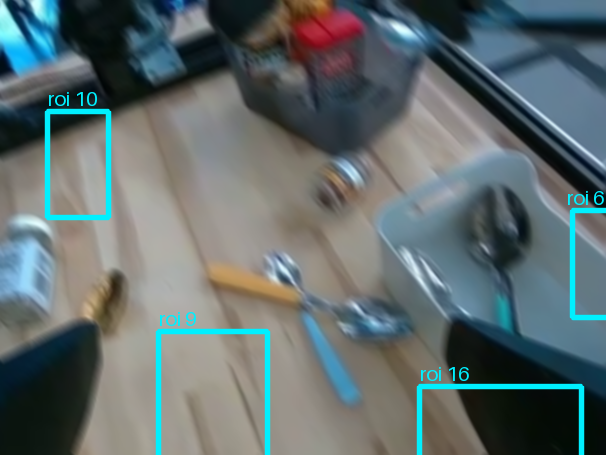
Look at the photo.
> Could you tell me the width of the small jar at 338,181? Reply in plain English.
It's about 4.0 cm across.
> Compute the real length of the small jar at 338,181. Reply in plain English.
Looks like 6.3 cm.
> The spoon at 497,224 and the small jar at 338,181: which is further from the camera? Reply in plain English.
The small jar, by depth.
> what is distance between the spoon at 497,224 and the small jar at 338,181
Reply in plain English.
I'd say 14.1 cm.
